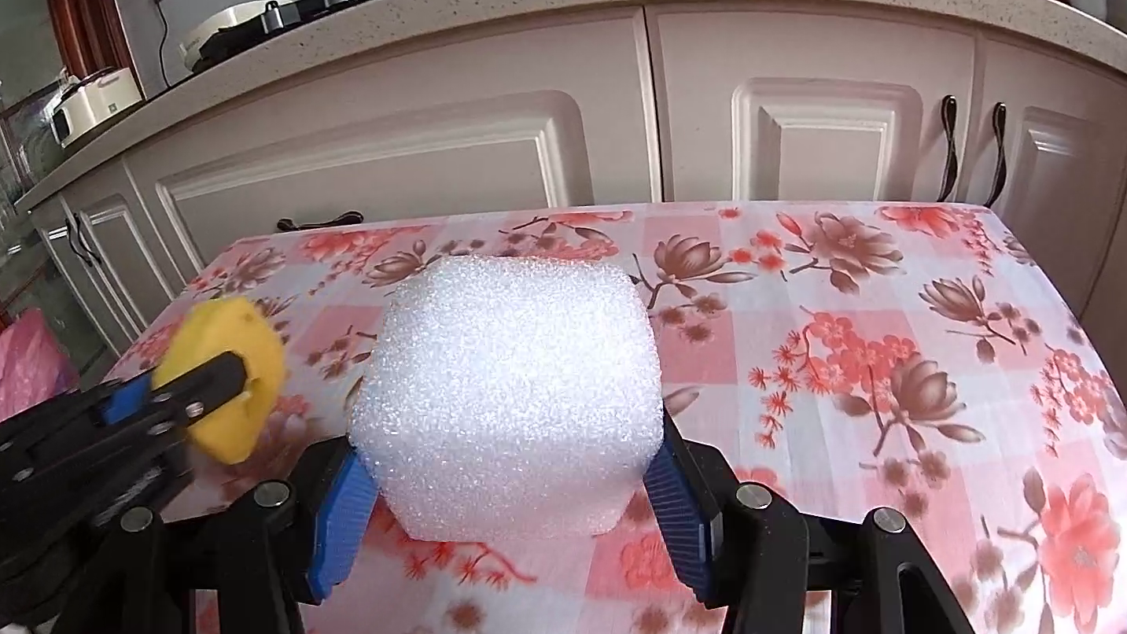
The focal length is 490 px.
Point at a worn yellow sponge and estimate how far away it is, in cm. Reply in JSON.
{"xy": [226, 324], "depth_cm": 18.2}
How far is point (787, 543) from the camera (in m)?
0.060
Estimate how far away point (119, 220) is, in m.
0.654
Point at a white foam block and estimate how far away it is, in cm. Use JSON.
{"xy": [506, 413], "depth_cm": 9.0}
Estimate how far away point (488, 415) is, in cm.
9.0
